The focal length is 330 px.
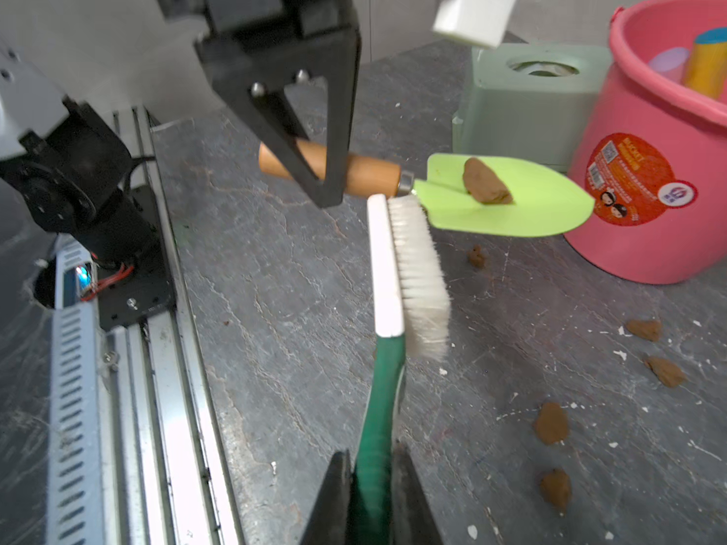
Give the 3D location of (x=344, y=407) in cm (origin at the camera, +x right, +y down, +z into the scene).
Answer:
(-1.6, 11.0, 28.8)

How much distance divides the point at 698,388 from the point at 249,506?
39.2 centimetres

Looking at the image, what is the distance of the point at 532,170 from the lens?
215 millimetres

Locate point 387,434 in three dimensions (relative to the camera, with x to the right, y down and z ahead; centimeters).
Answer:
(0.6, 4.1, 8.9)

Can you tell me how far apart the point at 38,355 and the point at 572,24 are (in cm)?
89.6

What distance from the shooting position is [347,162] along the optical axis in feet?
0.612

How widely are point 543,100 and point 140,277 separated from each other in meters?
0.488

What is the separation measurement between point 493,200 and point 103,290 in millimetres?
392

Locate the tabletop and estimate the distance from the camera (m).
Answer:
(279, 299), 0.353 m

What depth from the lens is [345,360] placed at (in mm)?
311

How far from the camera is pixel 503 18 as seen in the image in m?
0.144

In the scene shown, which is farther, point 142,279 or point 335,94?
point 142,279

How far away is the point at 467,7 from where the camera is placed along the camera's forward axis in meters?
0.142

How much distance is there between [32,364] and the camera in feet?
1.068

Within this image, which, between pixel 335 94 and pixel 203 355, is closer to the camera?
pixel 335 94

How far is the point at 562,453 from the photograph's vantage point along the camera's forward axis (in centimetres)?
25.8

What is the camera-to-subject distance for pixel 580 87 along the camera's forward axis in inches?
14.52

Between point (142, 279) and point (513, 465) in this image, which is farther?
point (142, 279)
